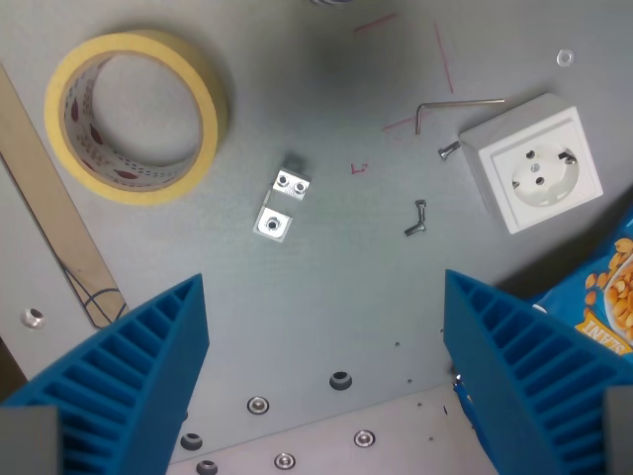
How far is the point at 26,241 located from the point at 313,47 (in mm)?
244

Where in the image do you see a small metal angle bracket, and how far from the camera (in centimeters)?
(282, 206), 39.1 centimeters

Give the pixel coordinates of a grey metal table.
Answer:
[326, 287]

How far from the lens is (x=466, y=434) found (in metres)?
0.483

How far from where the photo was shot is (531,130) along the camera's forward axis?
35.3cm

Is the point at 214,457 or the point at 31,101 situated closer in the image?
the point at 31,101

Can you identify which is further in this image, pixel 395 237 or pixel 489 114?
pixel 395 237

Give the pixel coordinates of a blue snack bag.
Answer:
(608, 297)

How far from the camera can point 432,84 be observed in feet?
1.269

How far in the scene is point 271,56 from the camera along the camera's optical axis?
379 millimetres

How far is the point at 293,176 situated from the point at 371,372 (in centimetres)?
18.0

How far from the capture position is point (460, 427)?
48.0cm

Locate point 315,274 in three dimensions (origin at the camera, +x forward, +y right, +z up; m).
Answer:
(0.437, -0.004, -0.023)

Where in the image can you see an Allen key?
[449,105]

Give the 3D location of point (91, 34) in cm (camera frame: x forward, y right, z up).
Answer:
(37.4, -14.1, 13.0)

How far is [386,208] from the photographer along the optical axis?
41.8 cm

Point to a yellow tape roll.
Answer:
[134,114]

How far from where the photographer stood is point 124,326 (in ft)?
0.388

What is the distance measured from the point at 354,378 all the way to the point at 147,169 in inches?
8.76

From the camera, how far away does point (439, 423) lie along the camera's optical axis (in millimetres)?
479

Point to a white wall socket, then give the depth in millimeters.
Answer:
(532, 161), 362 millimeters

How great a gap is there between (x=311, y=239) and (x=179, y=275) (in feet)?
0.328

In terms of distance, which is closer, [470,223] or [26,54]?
[26,54]
